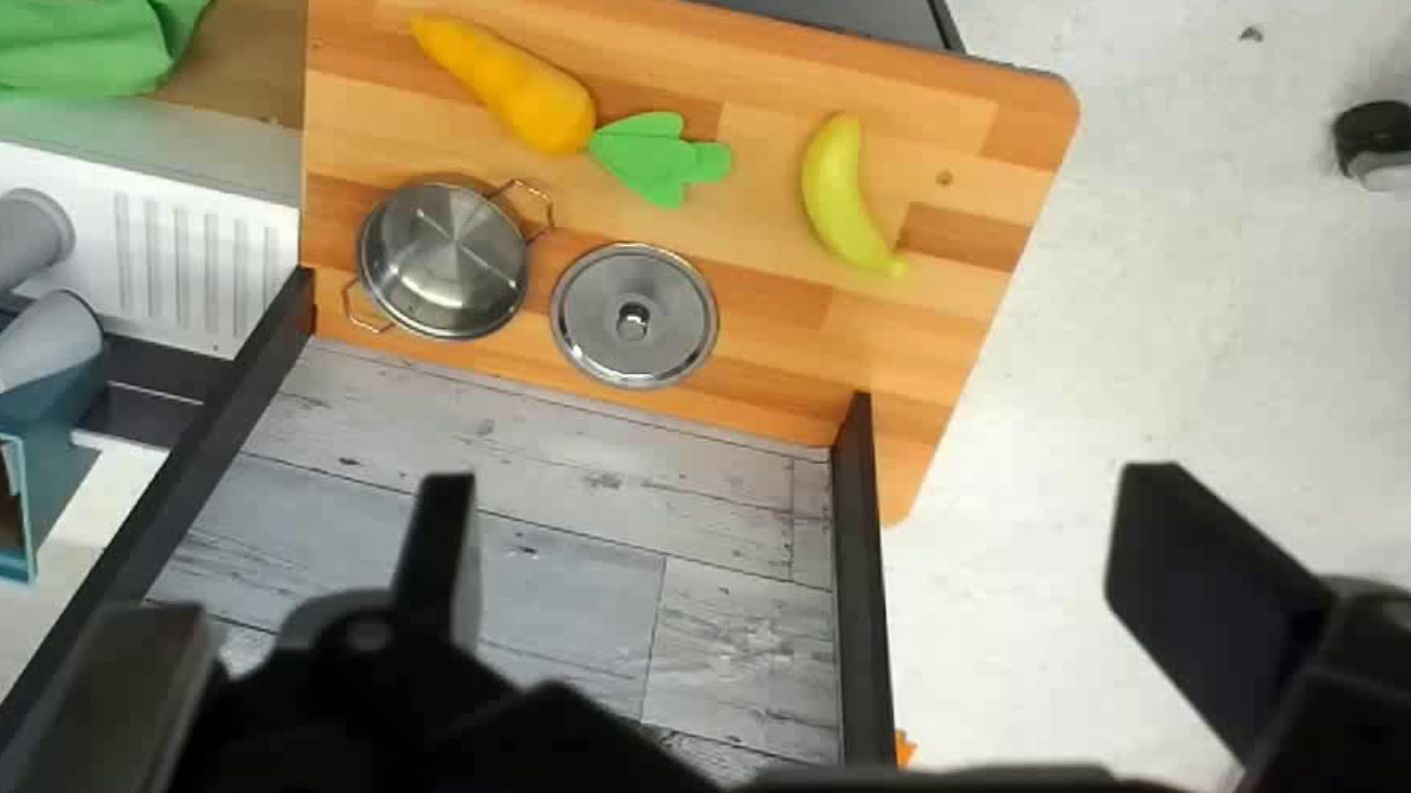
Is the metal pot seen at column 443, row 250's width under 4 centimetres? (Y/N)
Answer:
N
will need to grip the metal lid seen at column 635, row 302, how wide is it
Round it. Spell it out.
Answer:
ten centimetres
